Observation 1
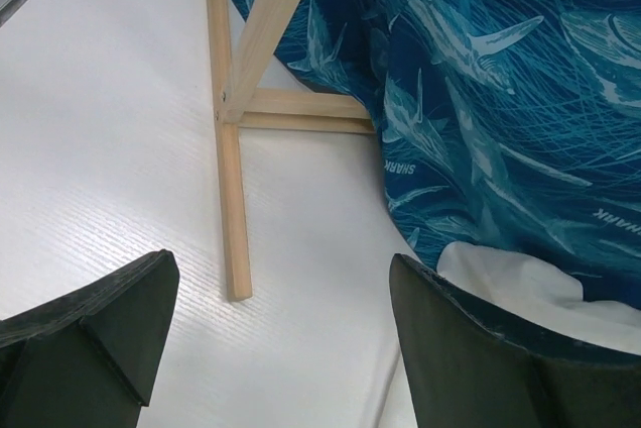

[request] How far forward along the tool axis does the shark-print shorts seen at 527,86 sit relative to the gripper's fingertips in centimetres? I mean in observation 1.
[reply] It's 9.8 centimeters.
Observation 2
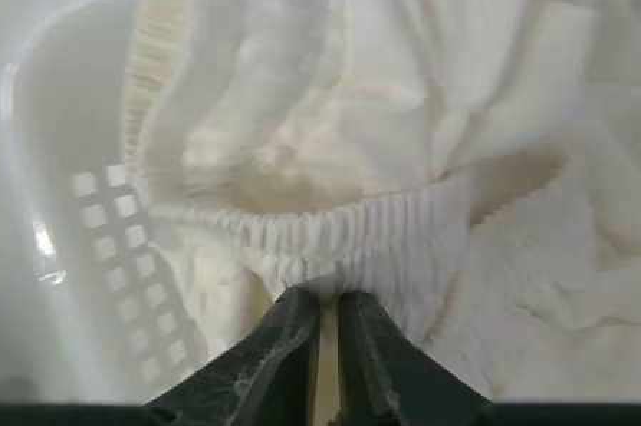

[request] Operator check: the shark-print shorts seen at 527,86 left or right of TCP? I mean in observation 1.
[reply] It's right for the shark-print shorts seen at 527,86.
